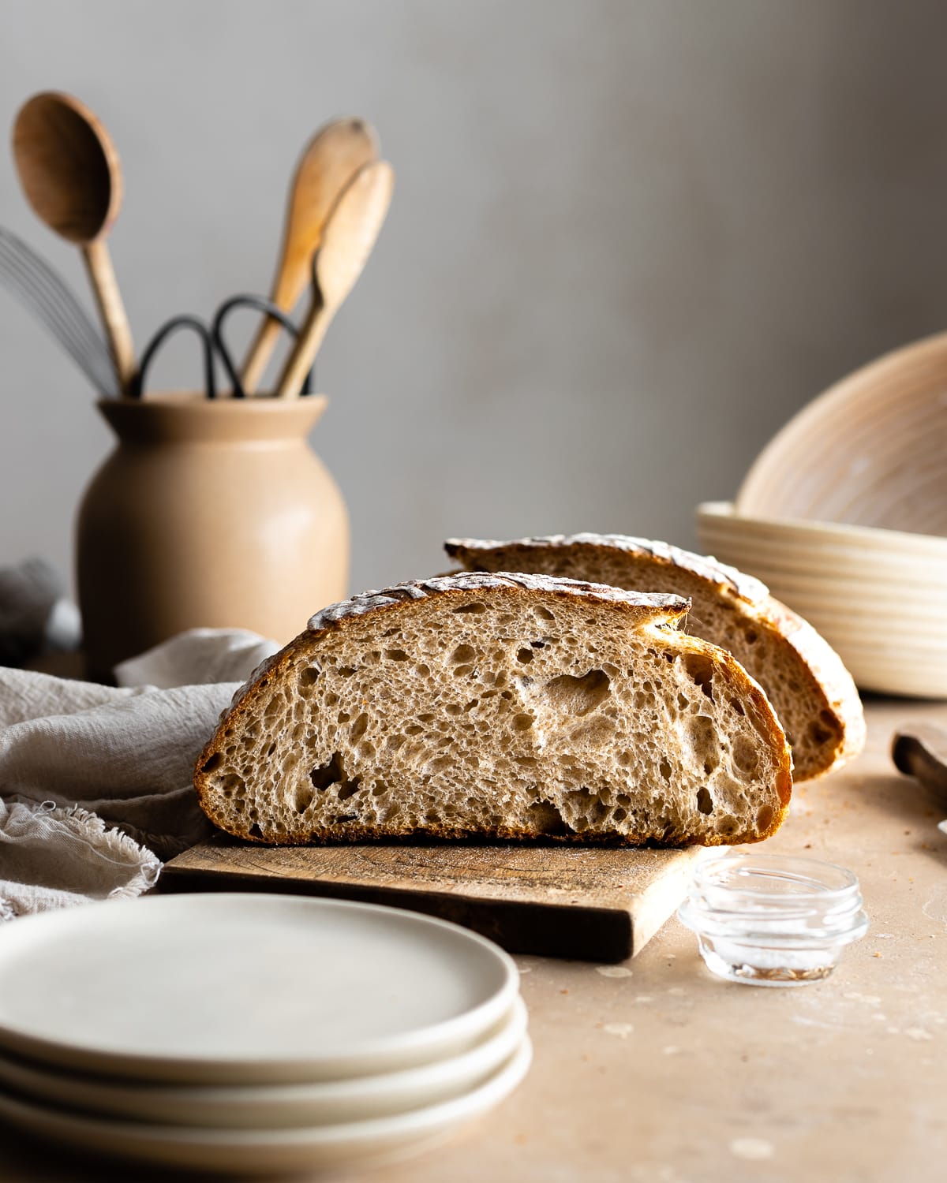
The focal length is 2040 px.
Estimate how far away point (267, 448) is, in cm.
100.0
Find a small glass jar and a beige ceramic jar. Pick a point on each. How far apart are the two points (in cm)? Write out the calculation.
Small glass jar: at (772, 916), depth ~ 65.7 cm
Beige ceramic jar: at (207, 524), depth ~ 98.2 cm
Difference in the image plane ~ 26.2 cm
Depth difference = 98.2 - 65.7 = 32.5 cm
Straight-line distance = sqrt(difference in the image plane**2 + depth difference**2) = sqrt(26.2**2 + 32.5**2) = 41.7 cm
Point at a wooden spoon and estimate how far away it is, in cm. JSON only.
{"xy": [77, 198], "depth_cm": 98.9}
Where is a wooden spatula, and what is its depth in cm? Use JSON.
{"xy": [310, 222], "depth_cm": 104.2}
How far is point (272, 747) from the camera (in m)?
0.744
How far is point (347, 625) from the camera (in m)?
0.739
